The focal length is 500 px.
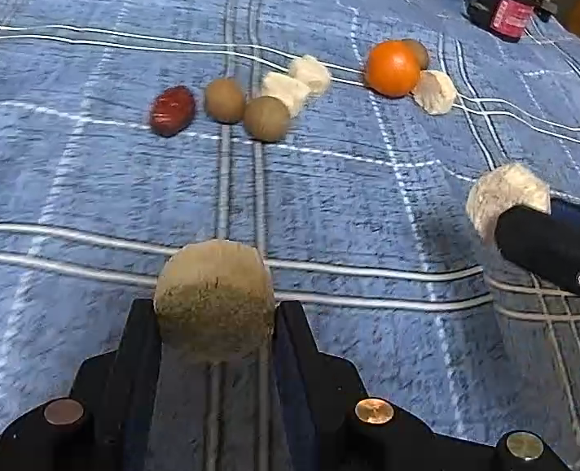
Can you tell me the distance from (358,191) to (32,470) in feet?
0.62

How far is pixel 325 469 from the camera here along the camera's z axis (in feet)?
0.25

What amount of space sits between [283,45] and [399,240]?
15.4 cm

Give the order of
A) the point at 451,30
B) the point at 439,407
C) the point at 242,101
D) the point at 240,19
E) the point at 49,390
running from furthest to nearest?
the point at 451,30, the point at 240,19, the point at 242,101, the point at 439,407, the point at 49,390

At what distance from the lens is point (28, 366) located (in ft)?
0.46

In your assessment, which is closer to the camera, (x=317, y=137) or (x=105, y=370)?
(x=105, y=370)

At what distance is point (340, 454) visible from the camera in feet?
0.26

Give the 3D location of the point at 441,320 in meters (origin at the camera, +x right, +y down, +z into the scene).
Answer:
(0.061, 0.035, 0.194)

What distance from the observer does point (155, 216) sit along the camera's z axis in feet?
0.62

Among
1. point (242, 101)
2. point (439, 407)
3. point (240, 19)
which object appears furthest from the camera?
point (240, 19)

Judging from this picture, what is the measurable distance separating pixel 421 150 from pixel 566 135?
159 mm

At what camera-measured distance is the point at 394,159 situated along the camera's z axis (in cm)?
25.3

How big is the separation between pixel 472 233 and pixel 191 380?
0.15 meters

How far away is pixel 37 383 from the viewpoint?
13.6 centimetres

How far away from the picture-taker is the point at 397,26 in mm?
336

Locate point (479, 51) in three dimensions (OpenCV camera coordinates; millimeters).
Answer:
(158, -143, 368)

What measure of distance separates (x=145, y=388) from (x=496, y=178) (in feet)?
0.43

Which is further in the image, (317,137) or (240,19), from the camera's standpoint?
(240,19)

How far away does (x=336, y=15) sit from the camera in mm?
327

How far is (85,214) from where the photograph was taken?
0.594 feet

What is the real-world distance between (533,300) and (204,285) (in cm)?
17.3

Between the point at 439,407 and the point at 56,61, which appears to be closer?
the point at 439,407

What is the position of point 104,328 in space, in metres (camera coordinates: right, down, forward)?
(-0.060, 0.032, 0.156)
